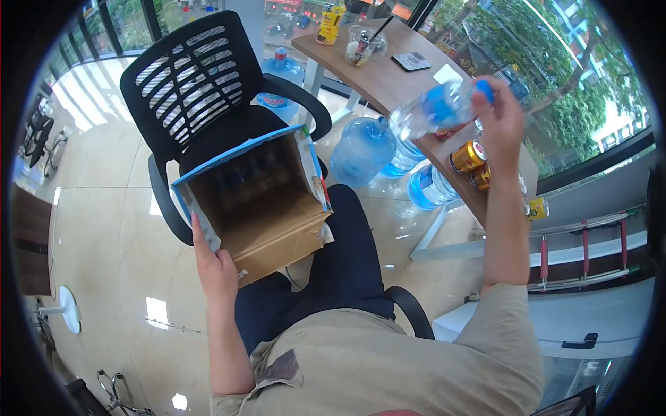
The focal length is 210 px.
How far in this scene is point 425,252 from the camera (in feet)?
3.988

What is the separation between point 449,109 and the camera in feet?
0.726

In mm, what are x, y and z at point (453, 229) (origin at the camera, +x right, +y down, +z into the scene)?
(921, 149, 1515)

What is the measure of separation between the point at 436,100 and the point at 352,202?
18.09 inches

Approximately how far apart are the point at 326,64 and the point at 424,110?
0.381m

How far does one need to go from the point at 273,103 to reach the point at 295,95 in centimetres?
47.1

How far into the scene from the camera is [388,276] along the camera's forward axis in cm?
119.9

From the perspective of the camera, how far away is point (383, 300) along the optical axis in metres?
0.508

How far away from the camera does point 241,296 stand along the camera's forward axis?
49.7 cm

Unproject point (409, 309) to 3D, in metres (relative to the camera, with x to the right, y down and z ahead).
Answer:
(0.187, 0.257, 0.492)

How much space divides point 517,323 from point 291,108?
1.263 metres

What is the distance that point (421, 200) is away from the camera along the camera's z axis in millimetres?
1234

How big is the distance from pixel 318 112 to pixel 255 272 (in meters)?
0.527

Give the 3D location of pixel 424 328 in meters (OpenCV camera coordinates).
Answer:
(0.237, 0.322, 0.482)

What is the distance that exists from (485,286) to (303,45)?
75.4 cm

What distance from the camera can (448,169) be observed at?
0.472 meters

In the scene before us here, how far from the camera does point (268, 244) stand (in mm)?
377

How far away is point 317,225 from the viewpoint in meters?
0.408
